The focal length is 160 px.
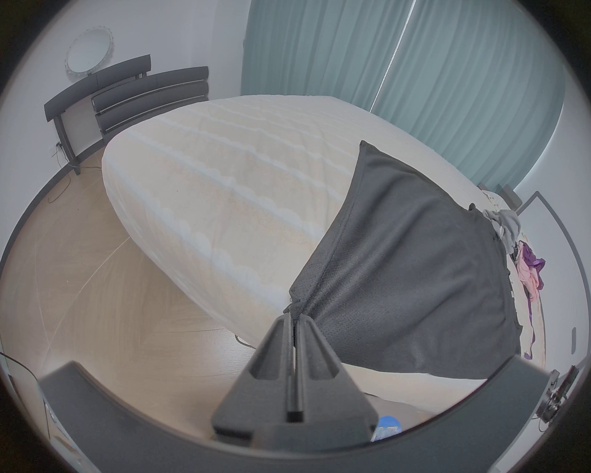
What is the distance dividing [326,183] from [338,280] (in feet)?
0.464

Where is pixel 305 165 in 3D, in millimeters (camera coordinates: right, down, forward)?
(16, -109, 234)

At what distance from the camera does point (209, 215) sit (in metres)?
0.151

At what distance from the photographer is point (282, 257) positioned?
0.143m

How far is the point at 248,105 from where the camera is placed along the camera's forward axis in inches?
15.44

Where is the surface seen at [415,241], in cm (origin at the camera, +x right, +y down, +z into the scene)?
(16.3, 0.7, 18.4)

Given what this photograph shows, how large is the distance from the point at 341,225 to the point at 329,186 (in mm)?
71

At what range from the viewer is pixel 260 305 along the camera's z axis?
0.414 ft

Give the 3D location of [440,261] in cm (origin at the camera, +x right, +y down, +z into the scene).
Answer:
(20.1, 3.4, 17.2)

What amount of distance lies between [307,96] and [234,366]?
1305 millimetres

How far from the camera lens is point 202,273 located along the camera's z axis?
0.139 meters

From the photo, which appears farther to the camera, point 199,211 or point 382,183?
point 382,183

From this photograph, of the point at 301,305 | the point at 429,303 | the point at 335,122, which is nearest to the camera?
the point at 301,305

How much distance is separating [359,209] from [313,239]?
80mm

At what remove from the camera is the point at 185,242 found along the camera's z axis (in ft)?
0.457

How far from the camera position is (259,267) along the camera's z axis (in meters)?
0.135

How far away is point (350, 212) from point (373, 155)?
0.679ft

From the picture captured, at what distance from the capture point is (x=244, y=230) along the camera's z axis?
0.150m

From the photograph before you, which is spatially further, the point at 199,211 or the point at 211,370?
the point at 211,370

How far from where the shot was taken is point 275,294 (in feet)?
0.414

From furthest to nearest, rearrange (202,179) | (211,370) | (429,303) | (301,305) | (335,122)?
(335,122) → (211,370) → (202,179) → (429,303) → (301,305)

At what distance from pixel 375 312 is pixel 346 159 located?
266 mm

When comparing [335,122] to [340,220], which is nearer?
[340,220]
